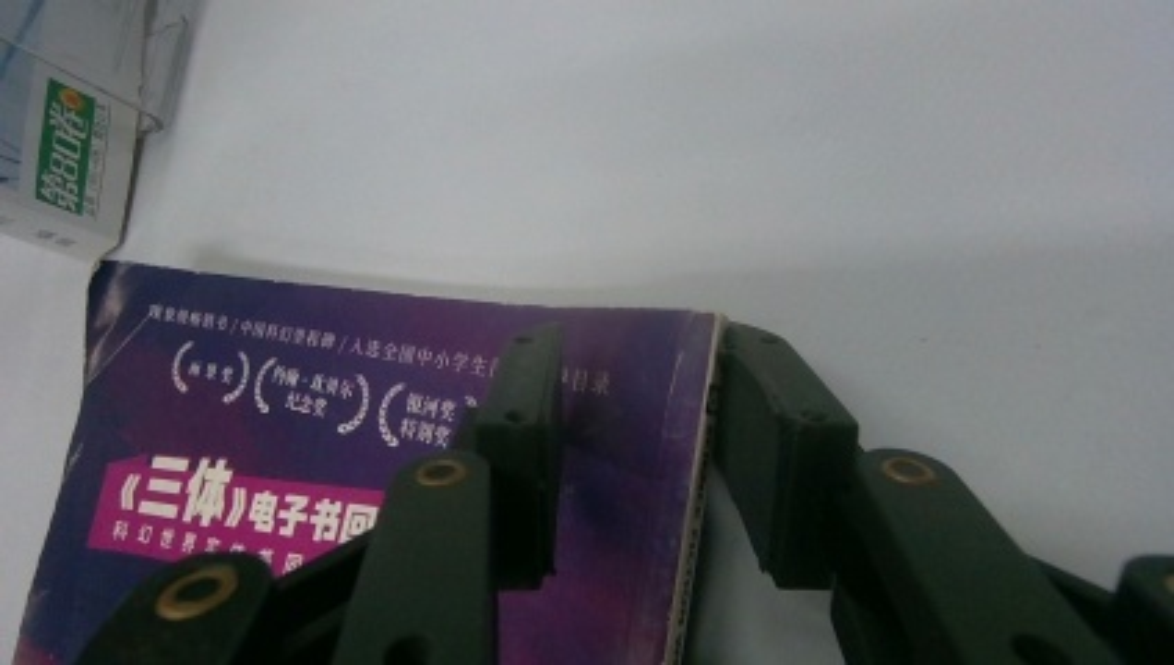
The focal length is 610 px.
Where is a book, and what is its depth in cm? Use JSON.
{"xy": [275, 389], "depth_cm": 14.8}
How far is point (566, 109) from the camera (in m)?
0.14
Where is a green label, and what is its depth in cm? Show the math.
Pixel: (67, 131)
Endpoints: (58, 206), (73, 88)
Span in pixels = √((73 − 58)² + (206 − 88)²) = 119 px
Actual span ≈ 4.3 cm
Depth = focal length × actual span / span in pixels = 610 × 4.3 / 119 = 22.0 cm
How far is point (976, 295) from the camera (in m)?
0.10
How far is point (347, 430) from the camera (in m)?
0.14
